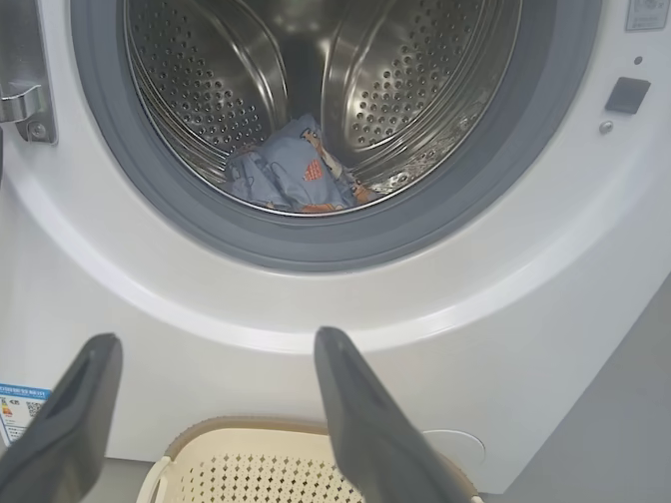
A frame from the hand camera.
### Let me know the depth of pixel column 310, row 473.
Looks like 47.3 centimetres.

### please estimate depth for pixel column 603, row 390
Maybe 77.9 centimetres.

### Say which is nearer to the lens: pixel column 360, row 258 or pixel column 589, row 84.
I'd say pixel column 589, row 84.

### Which lies at the greater depth: pixel column 519, row 329 or pixel column 372, row 75?
Pixel column 372, row 75, I'd say.

### Roughly how far is pixel column 310, row 473 from pixel column 275, row 37 in the actual scene?
I'd say 47.7 centimetres.

### Compute the norm of the vector from pixel column 603, row 390 to pixel column 519, row 329.
Somewhere around 44.2 centimetres.

